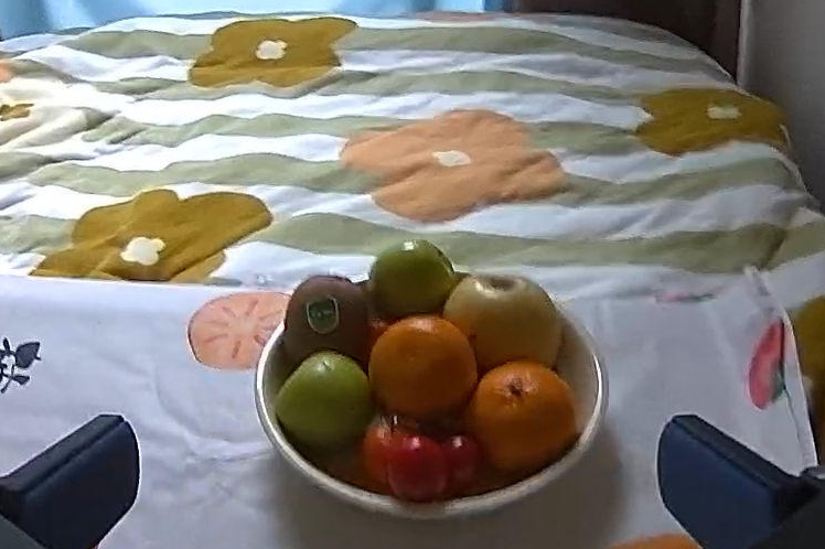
the orange seen at [420, 365] width: 5.7 cm.
the bowl z distance from camera: 48.8 cm.
the green apple seen at [505, 314] depth (from camera): 46.6 cm.
